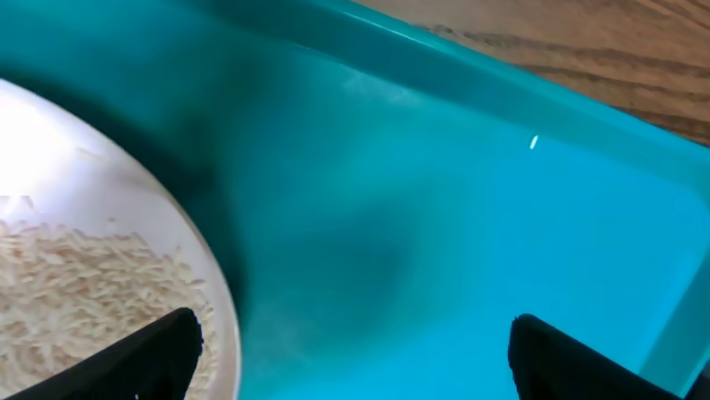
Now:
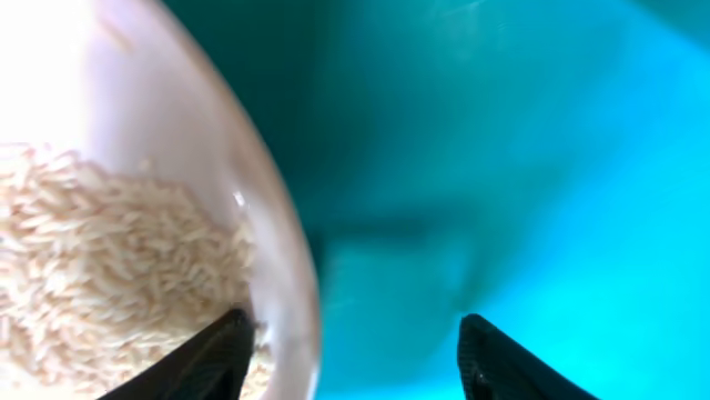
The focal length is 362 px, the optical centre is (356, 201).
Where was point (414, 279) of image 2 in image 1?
[334, 271]
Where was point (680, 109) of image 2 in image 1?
[464, 135]
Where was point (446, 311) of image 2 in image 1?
[363, 291]
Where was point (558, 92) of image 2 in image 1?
[388, 139]
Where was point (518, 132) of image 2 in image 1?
[372, 165]
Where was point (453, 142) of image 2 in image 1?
[333, 178]
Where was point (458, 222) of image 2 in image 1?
[352, 227]
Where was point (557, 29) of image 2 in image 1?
[374, 106]
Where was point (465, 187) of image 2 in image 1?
[349, 204]
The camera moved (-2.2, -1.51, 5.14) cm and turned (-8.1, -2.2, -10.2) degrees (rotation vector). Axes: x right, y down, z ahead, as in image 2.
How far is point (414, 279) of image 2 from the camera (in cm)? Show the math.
Match in image 1: (334, 271)
Lens distortion: small
Without the rotation = (334, 271) rotated by (8.1, 2.2, 10.2) degrees = (341, 215)
Shift in x = 341 - 414 = -73 px
Pixels from centre = 341 - 356 = -15 px
Depth = (focal length * move right - pixels from centre * move ahead) / shift = (362 * (-2.2) - (-15) * 5.14) / (-73) = (-796.4 - (-77.1)) / (-73) = -719.3 / (-73) = 9.9 cm
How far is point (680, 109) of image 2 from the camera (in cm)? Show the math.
Match in image 1: (464, 135)
Lens distortion: small
Without the rotation = (464, 135) rotated by (8.1, 2.2, 10.2) degrees = (498, 102)
Shift in x = 498 - 680 = -182 px
Pixels from centre = 498 - 356 = 142 px
Depth = (focal length * move right - pixels from centre * move ahead) / shift = (362 * (-2.2) - 142 * 5.14) / (-182) = (-796.4 - 729.88) / (-182) = -1526.28 / (-182) = 8.4 cm
